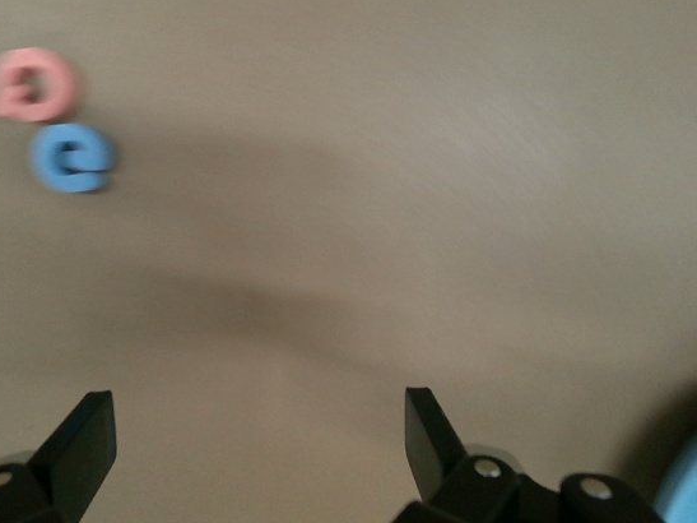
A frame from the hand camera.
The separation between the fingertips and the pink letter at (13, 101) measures 17.2 centimeters.
